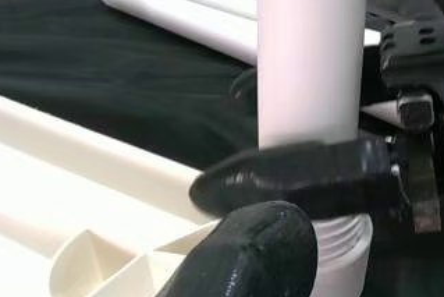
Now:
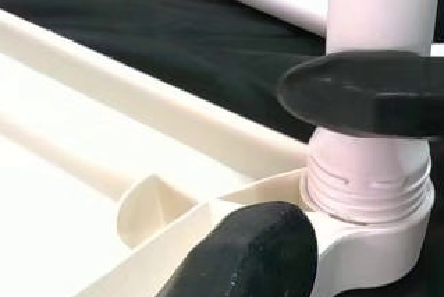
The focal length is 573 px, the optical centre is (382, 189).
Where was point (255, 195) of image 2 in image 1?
hidden
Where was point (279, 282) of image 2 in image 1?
on the gripper
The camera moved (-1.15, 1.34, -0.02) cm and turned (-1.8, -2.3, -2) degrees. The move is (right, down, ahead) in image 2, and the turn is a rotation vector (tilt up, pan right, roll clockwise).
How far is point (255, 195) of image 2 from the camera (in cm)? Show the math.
Match in image 1: hidden, so can't triangulate
Depth ≈ 22.4 cm
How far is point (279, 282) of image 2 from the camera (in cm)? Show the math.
Match in image 1: it moves with the camera, so can't triangulate
Depth ≈ 8.0 cm
